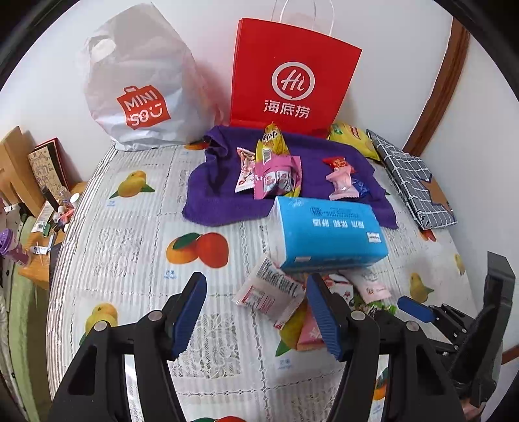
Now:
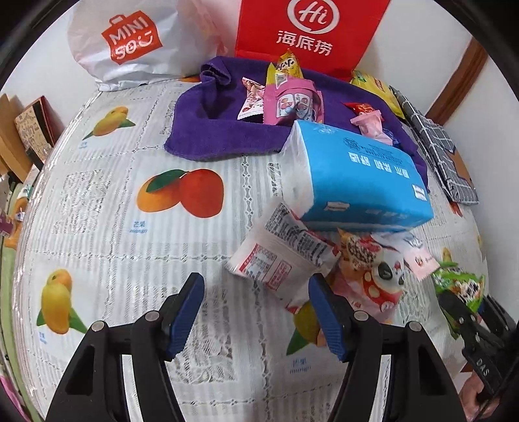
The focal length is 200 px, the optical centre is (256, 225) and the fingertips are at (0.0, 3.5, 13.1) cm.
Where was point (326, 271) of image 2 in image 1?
[300, 300]
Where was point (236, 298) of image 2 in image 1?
[240, 320]
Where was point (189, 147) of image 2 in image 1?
[201, 216]
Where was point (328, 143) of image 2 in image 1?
[298, 215]
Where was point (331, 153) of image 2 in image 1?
[299, 222]
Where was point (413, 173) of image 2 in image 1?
[369, 222]
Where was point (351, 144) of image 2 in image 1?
[315, 211]
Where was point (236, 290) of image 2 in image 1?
[240, 315]
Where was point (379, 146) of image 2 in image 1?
[340, 207]
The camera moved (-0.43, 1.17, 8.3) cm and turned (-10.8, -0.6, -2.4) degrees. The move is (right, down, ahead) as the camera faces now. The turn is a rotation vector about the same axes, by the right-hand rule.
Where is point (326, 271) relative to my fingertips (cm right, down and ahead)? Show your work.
Same point in image 1: (300, 300)
Lens distortion: small
With the camera's turn undone = (300, 300) rotated by (10.8, 0.6, 2.4) degrees = (298, 261)
Disparity in x = 298 - 326 = -28 px
Pixels from centre = 298 - 256 = 42 px
Depth = (focal length * move right - pixels from centre * move ahead) / disparity = (200 * (-0.43) - 42 * 8.3) / (-28) = (-86 - 348.6) / (-28) = -434.6 / (-28) = 15.5 cm
Right of the camera ≈ 5.8 cm
Down from the camera ≈ 3.8 cm
Offset = (right, down, depth) - fingertips = (5.8, 3.8, 15.5) - (0.0, 3.5, 13.1) = (5.8, 0.3, 2.4) cm
Is that point where the fingertips would close? no
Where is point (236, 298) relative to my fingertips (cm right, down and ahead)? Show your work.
Same point in image 1: (240, 320)
Lens distortion: too large to triangulate
Depth ≈ 14.2 cm
Right of the camera ≈ -1.5 cm
Down from the camera ≈ 5.4 cm
Offset = (right, down, depth) - fingertips = (-1.5, 5.4, 14.2) - (0.0, 3.5, 13.1) = (-1.5, 1.9, 1.1) cm
Is that point where the fingertips would close? no
